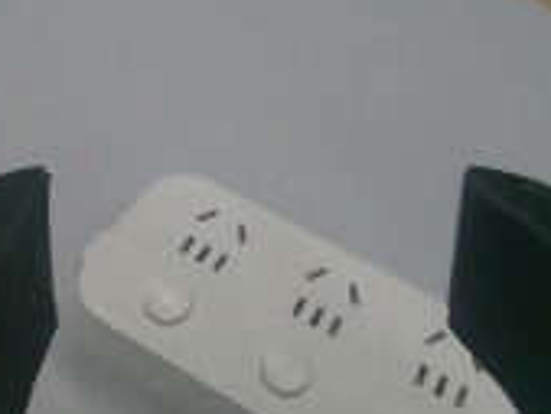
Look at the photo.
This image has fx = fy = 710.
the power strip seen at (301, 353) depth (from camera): 22.0 cm
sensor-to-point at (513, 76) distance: 36.5 cm
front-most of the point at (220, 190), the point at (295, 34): the point at (220, 190)
